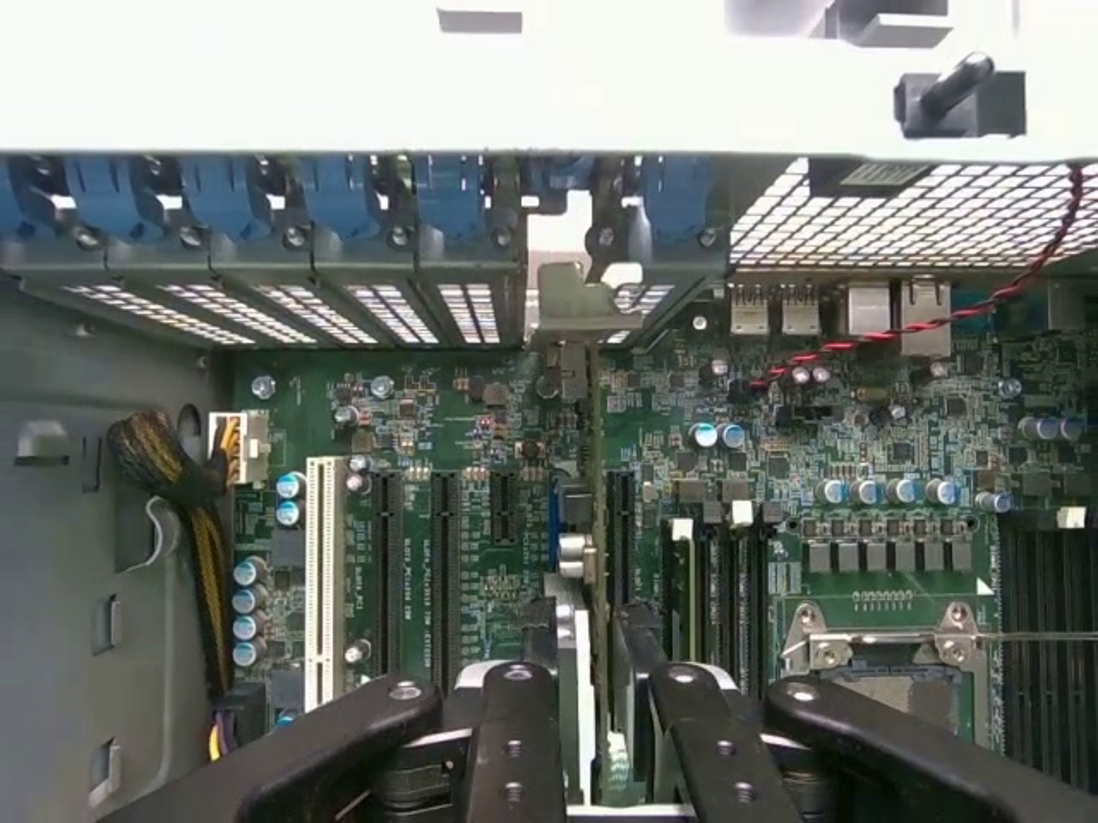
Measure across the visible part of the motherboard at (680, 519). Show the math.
Physical size: about 27.7 cm
Edges: (235, 502), (999, 532)
Apparent size = sqrt((999 - 235)^2 + (532 - 502)^2) = 765 px
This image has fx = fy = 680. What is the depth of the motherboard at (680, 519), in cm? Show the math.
Distance = focal length * physical size / apparent size = 680 * 27.7 / 765 = 24.6 cm
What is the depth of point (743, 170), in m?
0.14
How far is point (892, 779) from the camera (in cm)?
8.6
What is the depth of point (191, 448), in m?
0.22
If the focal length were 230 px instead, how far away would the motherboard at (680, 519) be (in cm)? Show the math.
Distance = focal length * physical size / apparent size = 230 * 27.7 / 765 = 8.3 cm
